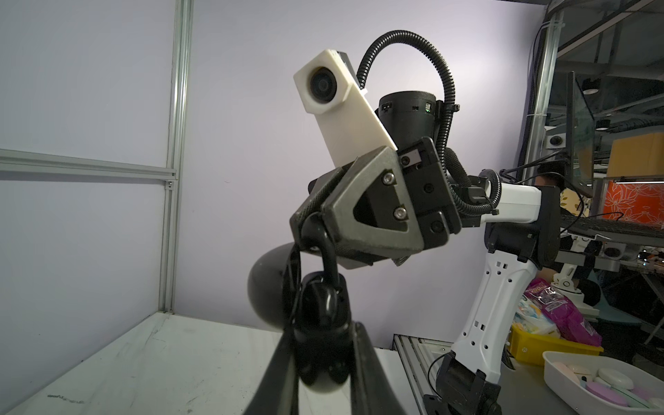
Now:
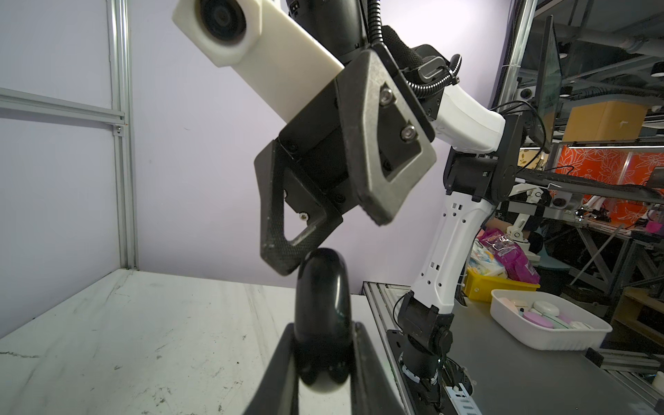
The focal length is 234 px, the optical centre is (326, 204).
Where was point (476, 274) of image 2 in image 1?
[522, 331]
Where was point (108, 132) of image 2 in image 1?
[161, 187]
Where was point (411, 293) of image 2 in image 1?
[452, 353]
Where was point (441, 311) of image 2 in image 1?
[488, 378]
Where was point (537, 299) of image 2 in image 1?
[602, 366]
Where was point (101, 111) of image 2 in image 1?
[157, 170]
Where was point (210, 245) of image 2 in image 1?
[241, 290]
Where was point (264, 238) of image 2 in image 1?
moved
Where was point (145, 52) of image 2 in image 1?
[197, 119]
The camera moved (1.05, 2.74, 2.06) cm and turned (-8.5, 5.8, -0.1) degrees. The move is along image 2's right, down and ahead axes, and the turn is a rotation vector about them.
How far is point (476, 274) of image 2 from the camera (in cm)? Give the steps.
In image 1: (522, 331)
Lens distortion: small, but non-square pixels can throw off triangulation
Estimated depth ≈ 73.7 cm
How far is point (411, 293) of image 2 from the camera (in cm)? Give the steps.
In image 1: (452, 353)
Lens distortion: small, but non-square pixels can throw off triangulation
Estimated depth ≈ 43.8 cm
